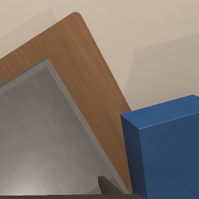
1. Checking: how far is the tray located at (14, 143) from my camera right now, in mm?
238
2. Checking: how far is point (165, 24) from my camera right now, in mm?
266
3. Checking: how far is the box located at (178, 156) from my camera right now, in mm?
264
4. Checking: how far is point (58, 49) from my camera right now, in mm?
228
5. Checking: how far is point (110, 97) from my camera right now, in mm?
268
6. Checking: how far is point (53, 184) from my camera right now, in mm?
273
